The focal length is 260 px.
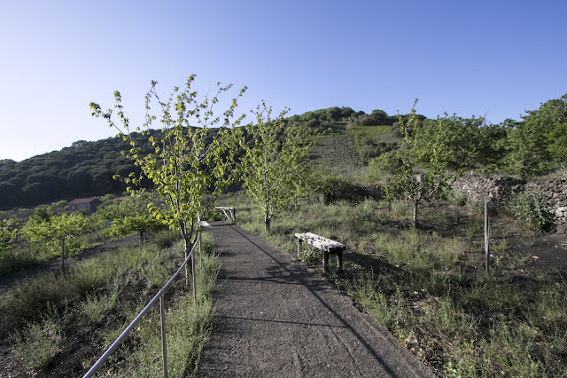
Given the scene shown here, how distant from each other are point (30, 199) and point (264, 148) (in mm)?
46961

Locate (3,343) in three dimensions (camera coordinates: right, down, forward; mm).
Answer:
(-4155, 2298, 3896)

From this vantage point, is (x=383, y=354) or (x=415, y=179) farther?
(x=415, y=179)

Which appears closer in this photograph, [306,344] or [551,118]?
[306,344]

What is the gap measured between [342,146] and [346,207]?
35664 mm

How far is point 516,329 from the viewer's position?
3221 mm

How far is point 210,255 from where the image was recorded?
721cm

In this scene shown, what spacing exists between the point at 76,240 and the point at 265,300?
29.3 feet

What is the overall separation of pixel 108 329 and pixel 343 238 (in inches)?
241

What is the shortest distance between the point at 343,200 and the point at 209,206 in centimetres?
1082

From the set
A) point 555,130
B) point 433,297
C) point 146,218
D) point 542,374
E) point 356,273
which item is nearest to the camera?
point 542,374

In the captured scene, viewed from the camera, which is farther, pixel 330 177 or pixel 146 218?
pixel 330 177

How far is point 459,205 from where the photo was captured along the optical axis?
11.8 metres

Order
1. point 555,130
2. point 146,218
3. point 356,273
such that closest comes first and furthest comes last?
1. point 356,273
2. point 146,218
3. point 555,130

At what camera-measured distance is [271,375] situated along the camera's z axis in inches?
102

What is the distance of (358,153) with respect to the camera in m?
41.9

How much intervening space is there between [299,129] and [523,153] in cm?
1306

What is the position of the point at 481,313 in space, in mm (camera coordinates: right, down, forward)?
(2782, 1749, 3684)

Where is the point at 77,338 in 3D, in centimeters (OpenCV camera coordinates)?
(-291, 211, 371)

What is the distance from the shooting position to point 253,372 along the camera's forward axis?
2.64m

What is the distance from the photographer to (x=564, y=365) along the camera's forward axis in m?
2.59

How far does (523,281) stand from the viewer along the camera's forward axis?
4.71 m

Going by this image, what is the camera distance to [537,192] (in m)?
8.29
